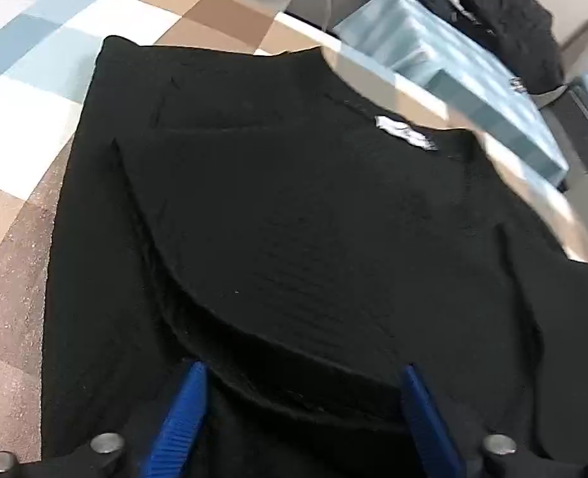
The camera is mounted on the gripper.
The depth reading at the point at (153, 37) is 258 mm.
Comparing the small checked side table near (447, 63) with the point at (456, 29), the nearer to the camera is the small checked side table near (447, 63).
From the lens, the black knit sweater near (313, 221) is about 208 mm away.
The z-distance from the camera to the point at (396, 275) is 223 mm.
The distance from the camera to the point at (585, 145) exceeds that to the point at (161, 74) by 1539 mm.
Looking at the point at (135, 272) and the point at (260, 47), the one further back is the point at (260, 47).
